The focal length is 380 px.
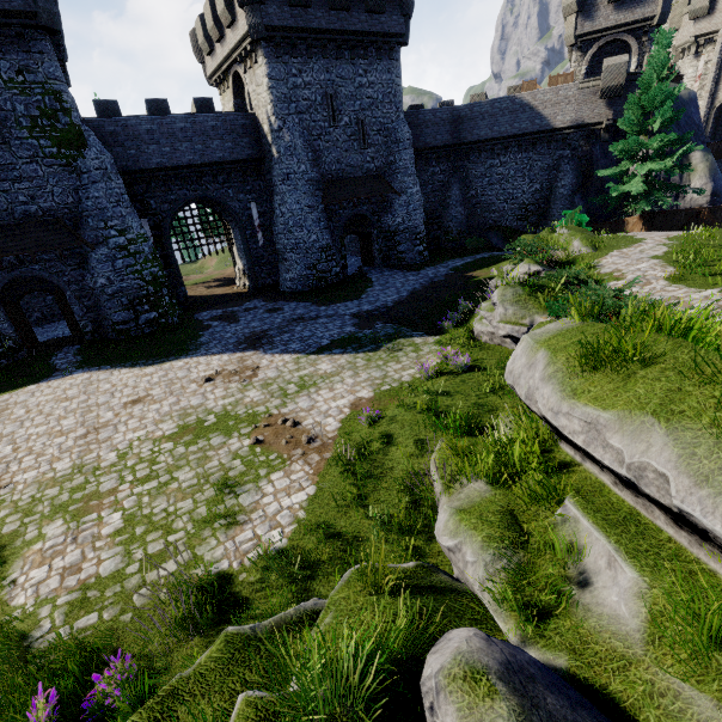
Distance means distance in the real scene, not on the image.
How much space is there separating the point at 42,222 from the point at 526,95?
104 ft

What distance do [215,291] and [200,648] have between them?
28.6 m

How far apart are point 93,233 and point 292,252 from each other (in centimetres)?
1103

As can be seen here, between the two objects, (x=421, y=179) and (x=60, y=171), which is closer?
(x=60, y=171)

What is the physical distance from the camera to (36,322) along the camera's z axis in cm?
2578

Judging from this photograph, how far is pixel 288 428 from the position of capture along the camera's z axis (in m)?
10.8

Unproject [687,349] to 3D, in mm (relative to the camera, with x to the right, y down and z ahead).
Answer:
(3782, -129, 4526)

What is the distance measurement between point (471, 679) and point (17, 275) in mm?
24668

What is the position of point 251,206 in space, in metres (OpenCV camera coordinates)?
(-7.42, -10.44, 25.83)

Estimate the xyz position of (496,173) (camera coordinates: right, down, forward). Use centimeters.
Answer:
(1095, -1516, 3154)

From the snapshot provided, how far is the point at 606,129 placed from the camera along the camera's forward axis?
89.3 ft

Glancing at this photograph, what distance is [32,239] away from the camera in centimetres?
1800

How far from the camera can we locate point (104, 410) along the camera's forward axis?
13.0 meters

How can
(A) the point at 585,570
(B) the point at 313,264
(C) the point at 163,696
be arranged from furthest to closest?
1. (B) the point at 313,264
2. (A) the point at 585,570
3. (C) the point at 163,696

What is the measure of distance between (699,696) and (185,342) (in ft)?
67.1

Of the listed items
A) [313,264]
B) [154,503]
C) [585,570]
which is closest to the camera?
[585,570]

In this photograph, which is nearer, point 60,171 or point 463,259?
point 60,171

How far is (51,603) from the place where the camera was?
658 centimetres

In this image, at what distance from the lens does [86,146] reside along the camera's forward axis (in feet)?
61.3

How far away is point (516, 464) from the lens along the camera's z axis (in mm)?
6509

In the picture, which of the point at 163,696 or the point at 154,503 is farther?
the point at 154,503

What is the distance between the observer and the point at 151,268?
69.9 ft

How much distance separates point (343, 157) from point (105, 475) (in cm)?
2384
